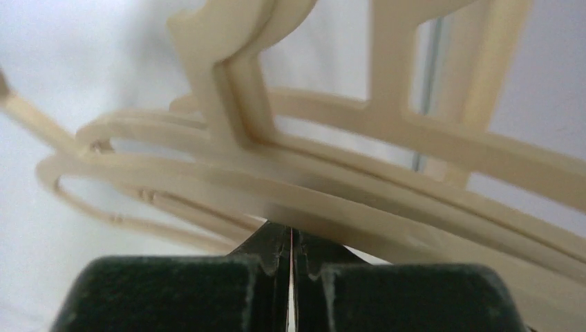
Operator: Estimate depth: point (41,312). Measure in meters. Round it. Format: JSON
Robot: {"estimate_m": 0.55}
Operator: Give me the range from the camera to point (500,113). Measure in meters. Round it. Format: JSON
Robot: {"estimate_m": 0.40}
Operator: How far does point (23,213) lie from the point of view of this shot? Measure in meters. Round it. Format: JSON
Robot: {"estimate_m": 0.41}
